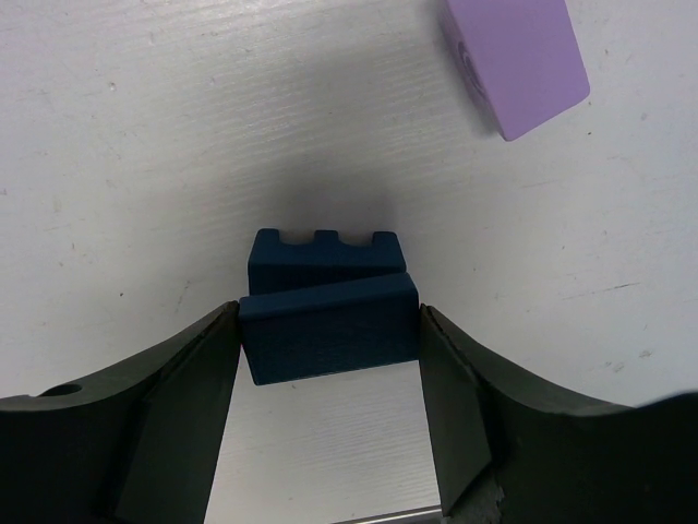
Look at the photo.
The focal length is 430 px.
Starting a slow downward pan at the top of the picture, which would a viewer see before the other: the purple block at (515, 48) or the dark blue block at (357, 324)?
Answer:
the purple block
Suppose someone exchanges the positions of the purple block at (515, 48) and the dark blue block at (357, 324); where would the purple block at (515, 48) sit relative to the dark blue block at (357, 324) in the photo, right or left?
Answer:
left
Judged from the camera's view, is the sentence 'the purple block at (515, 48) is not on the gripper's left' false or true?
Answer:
true
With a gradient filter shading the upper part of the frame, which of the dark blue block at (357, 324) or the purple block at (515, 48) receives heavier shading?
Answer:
the purple block
